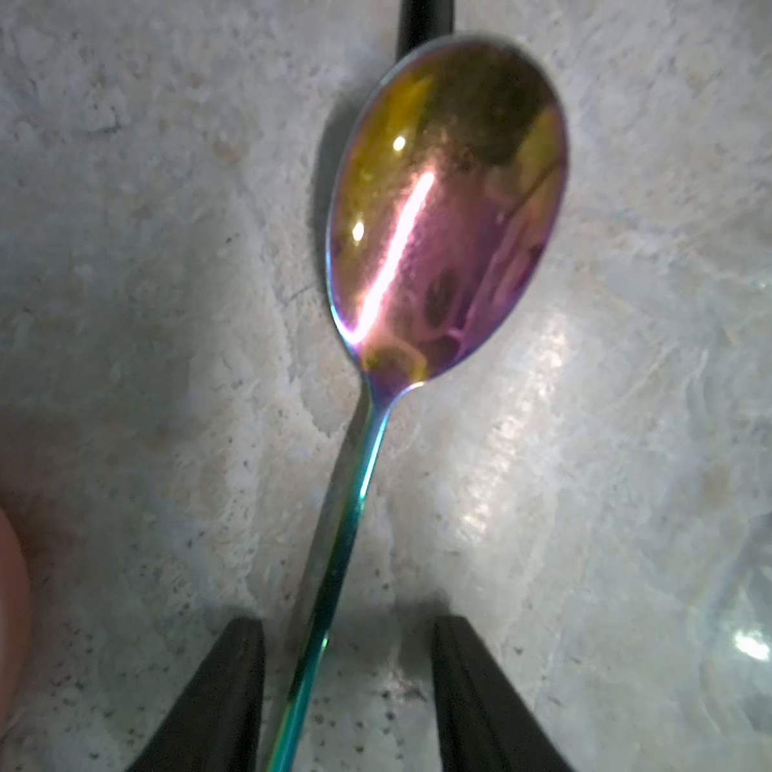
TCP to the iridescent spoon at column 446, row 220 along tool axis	25 mm
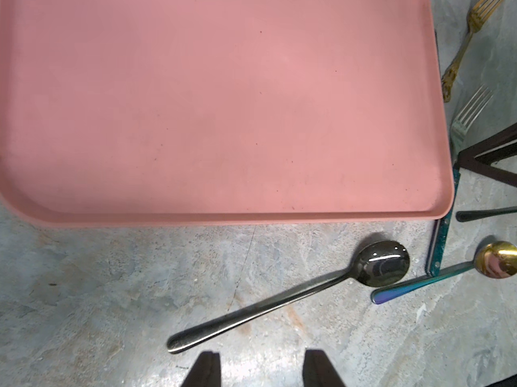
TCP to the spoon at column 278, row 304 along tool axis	87 mm
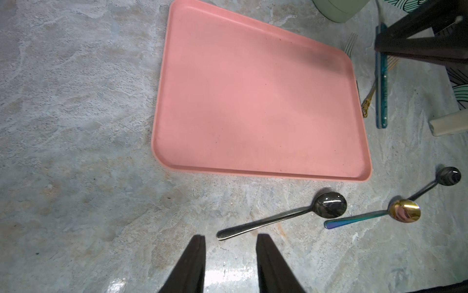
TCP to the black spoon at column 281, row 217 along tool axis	106 mm
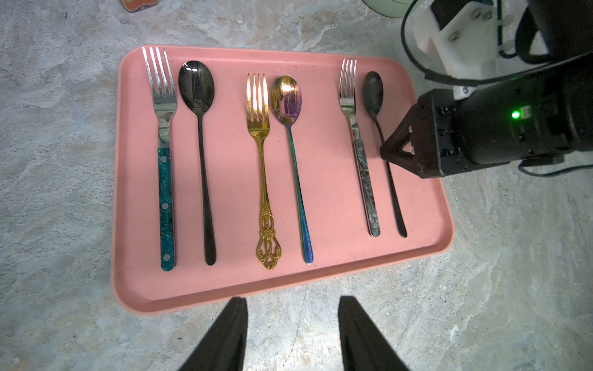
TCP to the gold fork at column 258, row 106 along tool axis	208 mm
